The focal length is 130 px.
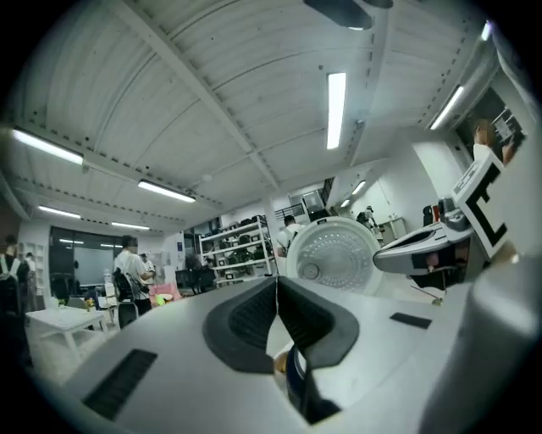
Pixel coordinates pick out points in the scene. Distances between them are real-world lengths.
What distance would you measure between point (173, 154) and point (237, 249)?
257.0cm

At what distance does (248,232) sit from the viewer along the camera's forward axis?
10.891 ft

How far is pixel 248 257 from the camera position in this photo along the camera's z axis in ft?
9.738

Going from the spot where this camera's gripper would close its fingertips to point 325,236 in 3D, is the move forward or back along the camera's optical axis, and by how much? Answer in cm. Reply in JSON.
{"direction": "forward", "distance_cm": 23.5}

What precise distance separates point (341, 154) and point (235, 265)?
3705 mm

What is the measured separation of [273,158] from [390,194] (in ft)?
11.675

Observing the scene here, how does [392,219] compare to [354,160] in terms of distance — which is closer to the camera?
[354,160]

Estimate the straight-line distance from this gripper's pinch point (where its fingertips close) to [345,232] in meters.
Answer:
0.288

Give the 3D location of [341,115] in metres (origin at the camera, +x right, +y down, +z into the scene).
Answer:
(0.822, -1.224, 1.220)

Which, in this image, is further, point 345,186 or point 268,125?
point 345,186

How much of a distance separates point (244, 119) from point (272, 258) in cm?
283.1

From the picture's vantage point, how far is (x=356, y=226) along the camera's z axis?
31.3 cm

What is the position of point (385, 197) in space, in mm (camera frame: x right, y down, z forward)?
(3529, -563, 3284)

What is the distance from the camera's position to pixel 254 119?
4.994 feet

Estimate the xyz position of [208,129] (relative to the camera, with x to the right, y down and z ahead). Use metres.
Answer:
(-0.916, -1.209, 1.473)

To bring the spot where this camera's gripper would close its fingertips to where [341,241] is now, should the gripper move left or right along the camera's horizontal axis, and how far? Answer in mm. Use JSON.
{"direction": "right", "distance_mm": 179}

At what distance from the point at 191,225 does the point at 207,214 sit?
76.9cm

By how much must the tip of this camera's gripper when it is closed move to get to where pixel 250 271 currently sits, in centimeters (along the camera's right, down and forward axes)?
(-62.8, 139.0, 299.6)

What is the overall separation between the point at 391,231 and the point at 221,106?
484.3cm

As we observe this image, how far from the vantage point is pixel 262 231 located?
9.479ft

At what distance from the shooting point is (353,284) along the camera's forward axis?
11.31 inches

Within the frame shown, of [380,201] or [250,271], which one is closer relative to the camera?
[250,271]

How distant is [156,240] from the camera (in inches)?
151.62

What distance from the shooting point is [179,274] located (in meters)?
4.307

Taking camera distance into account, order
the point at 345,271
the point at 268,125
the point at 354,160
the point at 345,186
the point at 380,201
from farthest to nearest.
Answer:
the point at 345,186, the point at 380,201, the point at 354,160, the point at 268,125, the point at 345,271

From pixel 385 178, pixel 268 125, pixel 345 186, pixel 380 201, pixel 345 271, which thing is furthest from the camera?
pixel 345 186

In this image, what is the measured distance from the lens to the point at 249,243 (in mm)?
2936
